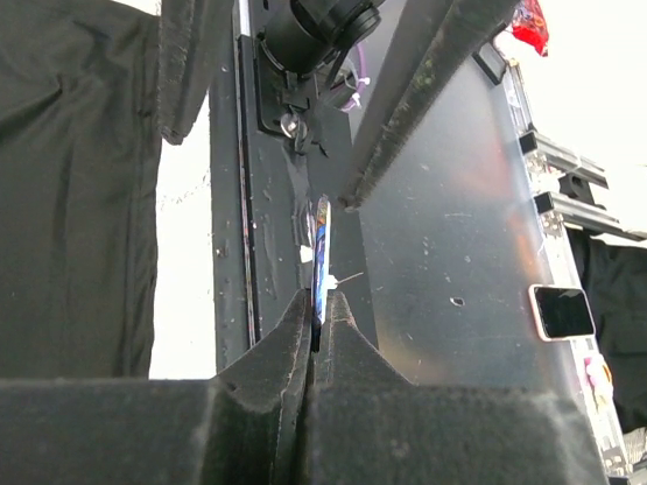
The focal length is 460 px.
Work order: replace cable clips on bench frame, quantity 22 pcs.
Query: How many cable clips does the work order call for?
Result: It calls for 22 pcs.
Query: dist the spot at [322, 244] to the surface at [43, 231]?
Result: 25.8 cm
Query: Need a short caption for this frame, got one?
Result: Gripper holding a thin, colourful item
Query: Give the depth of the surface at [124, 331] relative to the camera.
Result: 30.8 cm
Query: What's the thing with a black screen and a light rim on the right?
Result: It looks like a smartphone.
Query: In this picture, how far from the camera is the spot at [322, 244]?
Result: 11.4 cm
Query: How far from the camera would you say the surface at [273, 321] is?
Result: 38.0 cm
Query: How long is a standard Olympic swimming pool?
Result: It's 50 metres long.
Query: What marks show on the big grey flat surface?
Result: It has small pale specks and scuffs scattered across it.
